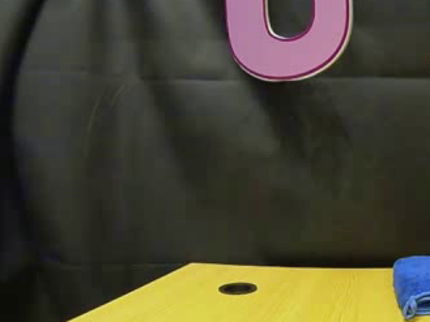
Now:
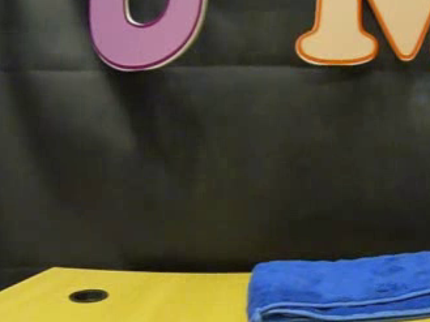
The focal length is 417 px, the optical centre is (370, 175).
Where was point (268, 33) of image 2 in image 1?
[405, 47]
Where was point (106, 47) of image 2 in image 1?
[249, 59]
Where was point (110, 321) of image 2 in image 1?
[267, 310]
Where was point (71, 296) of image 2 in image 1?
[219, 289]
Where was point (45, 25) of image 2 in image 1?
[181, 36]
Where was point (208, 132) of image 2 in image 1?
[354, 138]
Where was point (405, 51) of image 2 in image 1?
out of view
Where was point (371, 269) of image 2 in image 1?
out of view
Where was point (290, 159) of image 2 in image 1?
out of view
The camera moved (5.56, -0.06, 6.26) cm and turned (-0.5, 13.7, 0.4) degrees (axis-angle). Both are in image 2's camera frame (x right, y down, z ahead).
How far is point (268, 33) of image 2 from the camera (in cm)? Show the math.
In image 1: (405, 47)
Lens distortion: too large to triangulate
Depth by eye ≈ 58.1 cm
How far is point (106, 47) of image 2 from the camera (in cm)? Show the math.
In image 1: (249, 59)
Lens distortion: too large to triangulate
Depth by eye ≈ 53.4 cm
